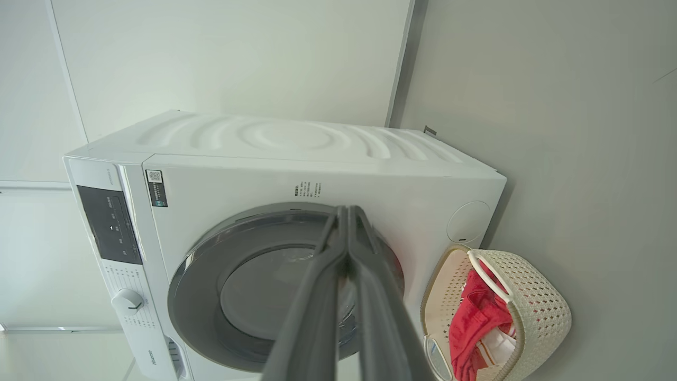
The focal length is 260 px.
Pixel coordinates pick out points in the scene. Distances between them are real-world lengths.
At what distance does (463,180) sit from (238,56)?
77.7 cm

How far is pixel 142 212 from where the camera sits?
1.231ft

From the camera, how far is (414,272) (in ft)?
1.842

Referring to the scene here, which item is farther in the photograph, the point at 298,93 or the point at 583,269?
the point at 298,93

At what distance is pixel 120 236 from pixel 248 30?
70.8cm

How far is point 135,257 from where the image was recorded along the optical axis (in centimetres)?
40.8

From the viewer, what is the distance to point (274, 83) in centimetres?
88.9

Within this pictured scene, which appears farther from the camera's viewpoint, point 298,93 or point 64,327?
point 64,327

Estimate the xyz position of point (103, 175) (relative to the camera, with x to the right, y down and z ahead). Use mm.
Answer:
(-317, -19, 347)

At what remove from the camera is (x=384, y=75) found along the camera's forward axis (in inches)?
36.86

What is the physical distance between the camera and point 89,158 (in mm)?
340

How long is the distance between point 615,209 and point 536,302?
0.176 m

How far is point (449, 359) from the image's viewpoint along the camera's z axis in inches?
20.66

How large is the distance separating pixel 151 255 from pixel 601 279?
2.262ft

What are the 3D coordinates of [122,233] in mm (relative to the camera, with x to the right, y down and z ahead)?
(-322, 67, 387)

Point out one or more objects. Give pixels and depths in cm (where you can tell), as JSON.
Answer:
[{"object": "basket", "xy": [545, 306], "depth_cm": 36.5}, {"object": "machine", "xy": [254, 185]}]

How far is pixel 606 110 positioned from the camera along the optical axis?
1.155 ft

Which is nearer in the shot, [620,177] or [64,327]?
[620,177]
